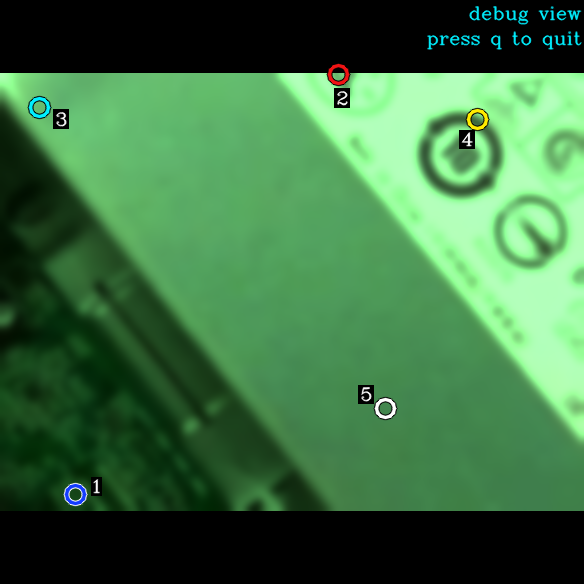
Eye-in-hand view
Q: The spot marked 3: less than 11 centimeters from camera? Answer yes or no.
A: Yes.
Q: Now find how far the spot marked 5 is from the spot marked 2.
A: 2.7 centimeters.
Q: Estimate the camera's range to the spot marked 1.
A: 20.2 centimeters.
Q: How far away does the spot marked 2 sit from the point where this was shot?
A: 7.2 centimeters.
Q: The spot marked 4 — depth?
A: 7.4 centimeters.
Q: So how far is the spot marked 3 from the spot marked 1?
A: 15.1 centimeters.
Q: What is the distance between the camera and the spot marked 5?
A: 7.1 centimeters.
